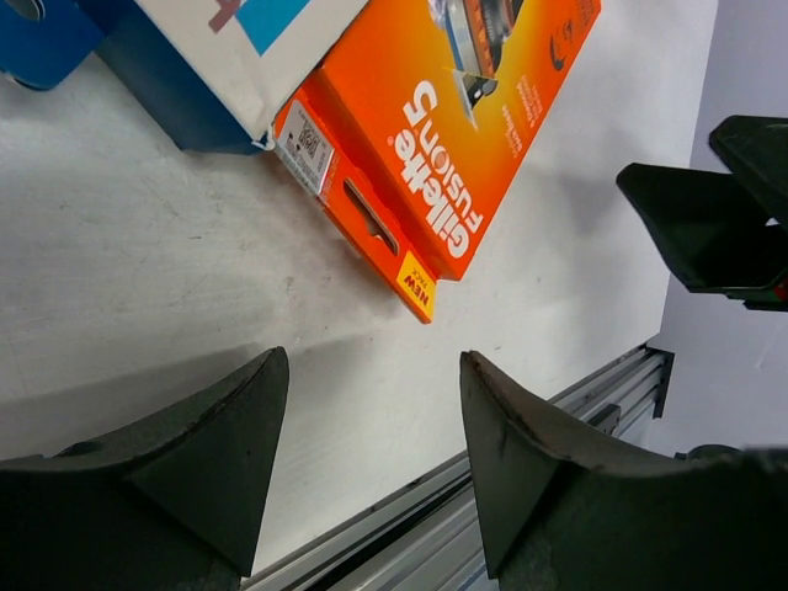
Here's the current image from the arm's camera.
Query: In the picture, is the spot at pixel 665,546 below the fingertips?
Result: Yes.
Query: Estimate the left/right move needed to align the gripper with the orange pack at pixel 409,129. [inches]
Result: 0.4 in to the right.
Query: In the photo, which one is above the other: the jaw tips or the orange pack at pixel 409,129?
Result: The orange pack at pixel 409,129.
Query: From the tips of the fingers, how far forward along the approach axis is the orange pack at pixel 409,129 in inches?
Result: 2.3 in.
